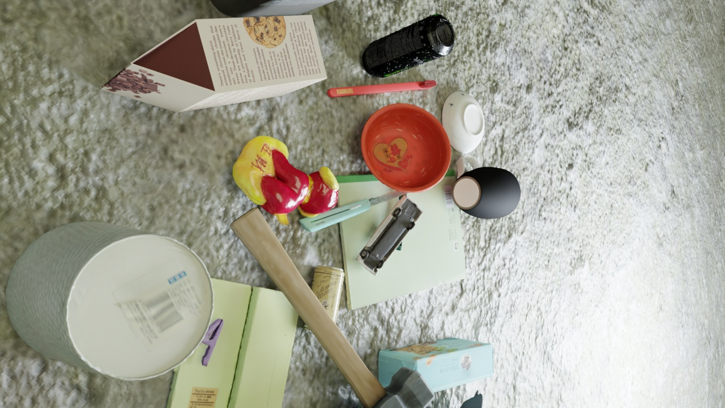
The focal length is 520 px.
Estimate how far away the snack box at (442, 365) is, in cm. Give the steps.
Opposite edges: (378, 377), (492, 356)
Physical size across the view ≈ 16.8 cm
Apparent size = √((492 − 378)² + (377 − 356)²) = 116 px
Distance = focal length × physical size / apparent size = 520 × 16.8 / 116 = 75.3 cm
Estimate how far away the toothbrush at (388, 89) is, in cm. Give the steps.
Opposite edges: (327, 93), (436, 84)
Physical size across the view ≈ 15.9 cm
Apparent size = √((436 − 327)² + (93 − 84)²) = 109 px
Distance = focal length × physical size / apparent size = 520 × 15.9 / 109 = 75.9 cm
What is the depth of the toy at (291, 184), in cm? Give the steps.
Opposite edges: (238, 156), (332, 208)
Physical size across the view ≈ 12.6 cm
Apparent size = √((332 − 238)² + (208 − 156)²) = 107 px
Distance = focal length × physical size / apparent size = 520 × 12.6 / 107 = 61.2 cm
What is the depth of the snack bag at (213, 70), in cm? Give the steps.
Opposite edges: (102, 87), (320, 51)
Physical size across the view ≈ 23.0 cm
Apparent size = √((320 − 102)² + (87 − 51)²) = 221 px
Distance = focal length × physical size / apparent size = 520 × 23.0 / 221 = 54.1 cm
